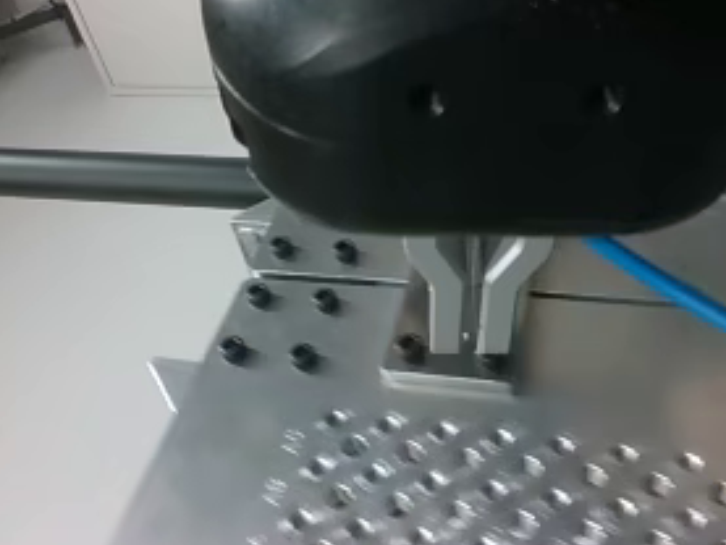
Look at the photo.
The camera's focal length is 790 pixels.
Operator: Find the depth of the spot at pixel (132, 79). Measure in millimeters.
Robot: ~1859 mm
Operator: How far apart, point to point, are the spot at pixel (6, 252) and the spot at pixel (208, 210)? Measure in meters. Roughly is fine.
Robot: ~0.39 m
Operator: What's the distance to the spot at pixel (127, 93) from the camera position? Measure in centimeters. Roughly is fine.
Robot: ~188 cm
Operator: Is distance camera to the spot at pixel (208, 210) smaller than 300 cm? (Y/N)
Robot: Y
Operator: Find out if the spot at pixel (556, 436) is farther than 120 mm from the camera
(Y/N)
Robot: Y
